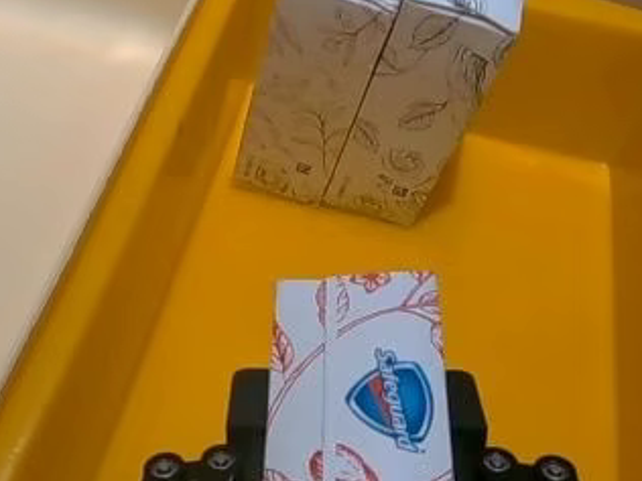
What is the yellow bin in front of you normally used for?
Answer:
It is normally used for holding or sorting items.
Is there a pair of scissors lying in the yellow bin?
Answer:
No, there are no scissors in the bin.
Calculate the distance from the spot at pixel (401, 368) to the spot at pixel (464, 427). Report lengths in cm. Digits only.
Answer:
1.7
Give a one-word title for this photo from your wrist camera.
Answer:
Gripping
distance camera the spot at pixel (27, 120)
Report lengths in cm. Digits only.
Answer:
32.1
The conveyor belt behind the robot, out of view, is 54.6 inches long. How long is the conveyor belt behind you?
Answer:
54.6 inches long
